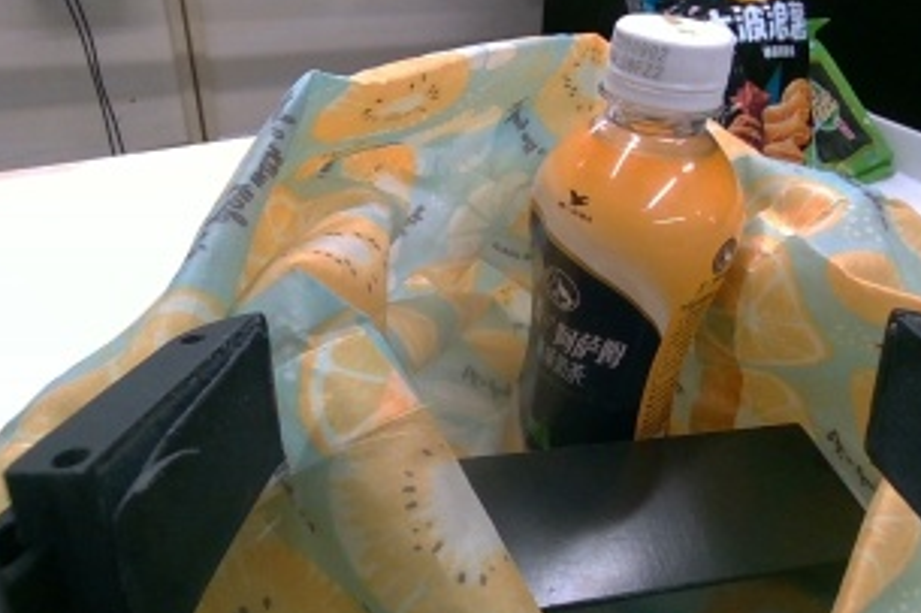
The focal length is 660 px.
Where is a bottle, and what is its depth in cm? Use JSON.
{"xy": [638, 197], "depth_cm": 16.7}
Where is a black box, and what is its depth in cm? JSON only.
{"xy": [677, 535], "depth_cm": 17.4}
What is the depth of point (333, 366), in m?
0.113
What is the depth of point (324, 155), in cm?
18.7
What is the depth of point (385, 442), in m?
0.109
